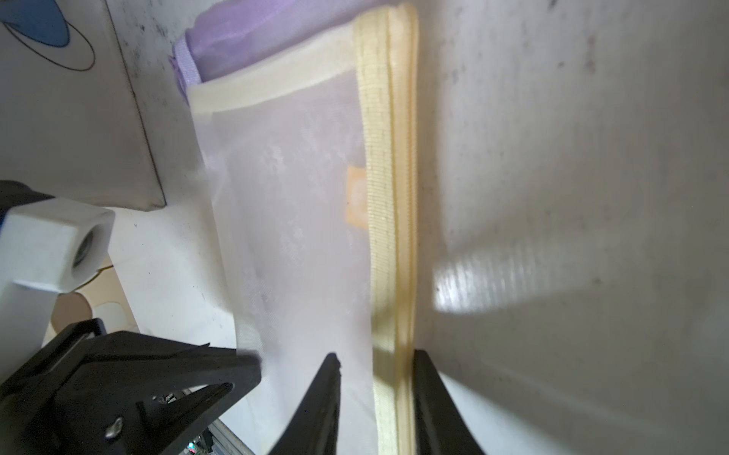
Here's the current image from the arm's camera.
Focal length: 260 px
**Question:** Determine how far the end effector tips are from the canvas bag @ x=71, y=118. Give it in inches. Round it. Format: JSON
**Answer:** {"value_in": 11}

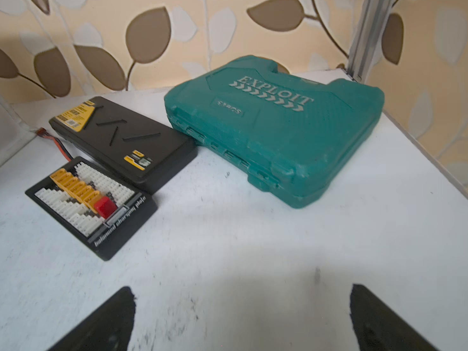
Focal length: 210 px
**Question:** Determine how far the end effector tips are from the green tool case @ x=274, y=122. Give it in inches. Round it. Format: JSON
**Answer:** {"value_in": 7}

